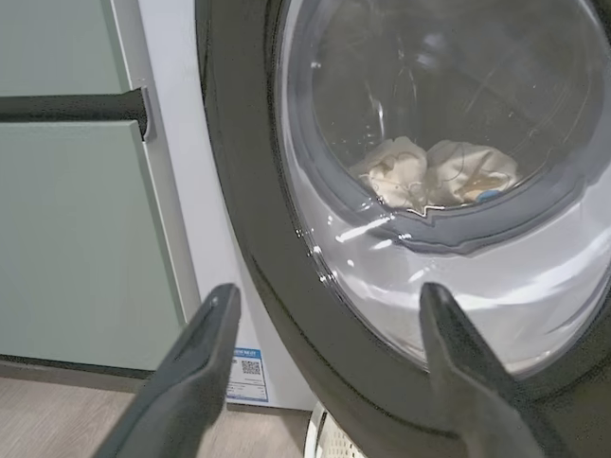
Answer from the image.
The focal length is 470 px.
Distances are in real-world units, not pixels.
What's the straight distance from pixel (58, 407) over to pixel (64, 250)?
Answer: 34.0 centimeters
camera to pixel (139, 167) distance pls
Answer: 52.1 centimeters
Find the distance between pixel (8, 267) and the camera.
Answer: 64.6 centimeters
What's the camera depth reading for pixel (124, 288)?
Answer: 62.1 centimeters
Is pixel (64, 250) farther from the camera than pixel (58, 407), or is it the other way around?
Answer: Pixel (58, 407)
